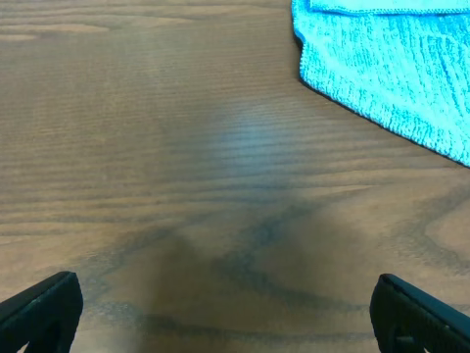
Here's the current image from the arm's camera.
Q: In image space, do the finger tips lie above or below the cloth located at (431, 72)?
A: below
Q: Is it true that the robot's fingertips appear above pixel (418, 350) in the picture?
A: yes
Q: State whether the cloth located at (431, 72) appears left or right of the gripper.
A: right
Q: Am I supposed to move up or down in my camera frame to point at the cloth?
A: up
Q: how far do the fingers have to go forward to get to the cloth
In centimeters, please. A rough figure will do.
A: 19 cm
